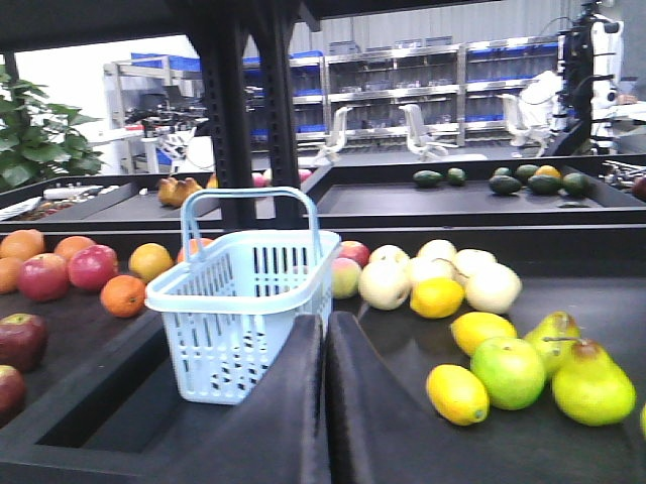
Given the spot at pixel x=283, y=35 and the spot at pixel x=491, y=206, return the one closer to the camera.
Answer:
spot at pixel x=283, y=35
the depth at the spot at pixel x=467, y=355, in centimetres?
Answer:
67.6
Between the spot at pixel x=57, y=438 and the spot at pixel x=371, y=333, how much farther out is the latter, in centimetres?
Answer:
26.8
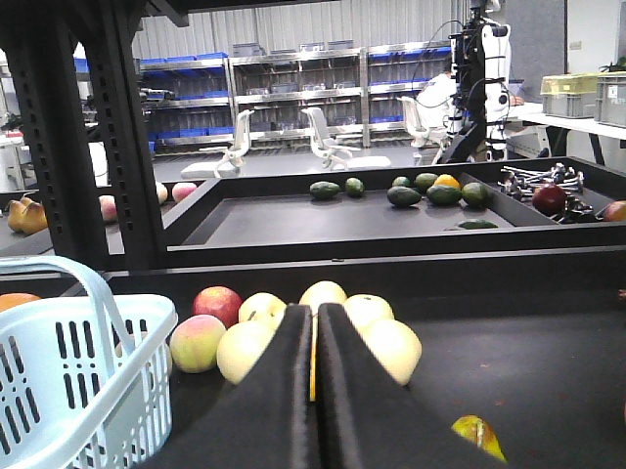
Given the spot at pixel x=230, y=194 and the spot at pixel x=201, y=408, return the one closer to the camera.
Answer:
spot at pixel x=201, y=408
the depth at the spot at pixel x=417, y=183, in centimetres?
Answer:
148.6
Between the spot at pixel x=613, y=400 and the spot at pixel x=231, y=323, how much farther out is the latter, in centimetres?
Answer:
18.5
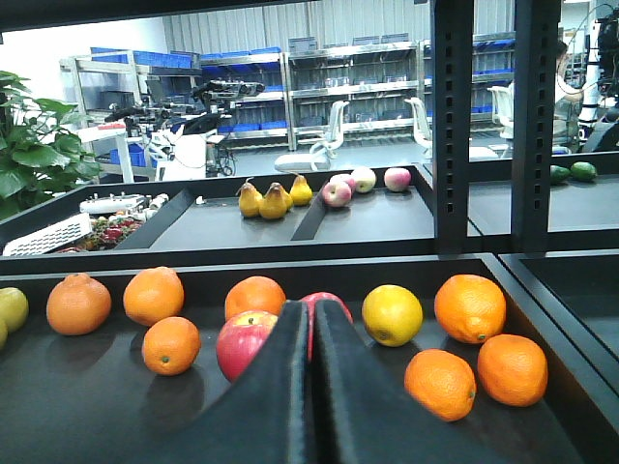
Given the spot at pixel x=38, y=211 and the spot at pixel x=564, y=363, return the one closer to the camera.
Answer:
spot at pixel x=564, y=363
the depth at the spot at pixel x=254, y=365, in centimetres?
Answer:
8.6
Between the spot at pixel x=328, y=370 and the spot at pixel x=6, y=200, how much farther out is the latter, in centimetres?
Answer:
214.5
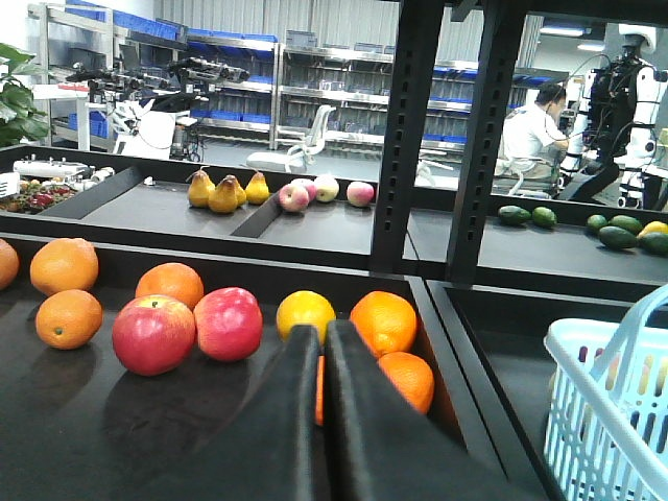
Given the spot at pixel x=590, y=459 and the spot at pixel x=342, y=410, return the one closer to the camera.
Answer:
spot at pixel x=342, y=410
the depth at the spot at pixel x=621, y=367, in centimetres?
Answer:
39.1
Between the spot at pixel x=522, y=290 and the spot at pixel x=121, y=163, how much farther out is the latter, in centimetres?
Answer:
77.1
